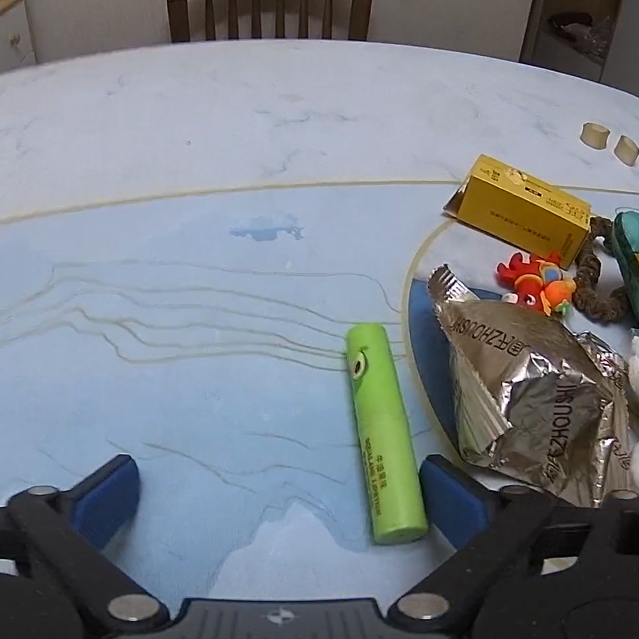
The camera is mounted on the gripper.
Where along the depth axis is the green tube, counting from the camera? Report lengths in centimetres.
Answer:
Close to 14.1 cm.
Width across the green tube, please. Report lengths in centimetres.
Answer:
That'd be about 1.7 cm.
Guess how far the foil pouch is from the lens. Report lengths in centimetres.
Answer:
Close to 13.3 cm.
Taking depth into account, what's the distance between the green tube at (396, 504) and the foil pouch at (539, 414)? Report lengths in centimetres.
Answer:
Estimated: 5.1 cm.
